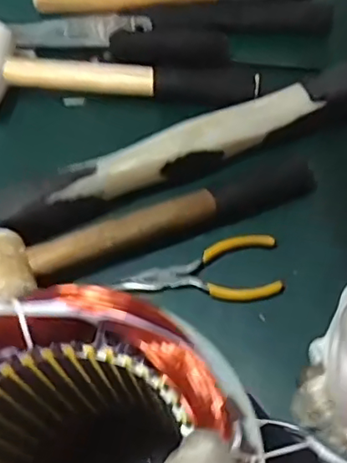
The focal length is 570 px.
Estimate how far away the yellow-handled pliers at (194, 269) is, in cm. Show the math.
Edge pixels: (112, 286), (283, 290)
True size across the view ~ 12.5 cm
Size in the image = sqrt((283 - 112)**2 + (290 - 286)**2) = 171 px
Distance = focal length * true size / size in the image = 570 * 12.5 / 171 = 41.7 cm
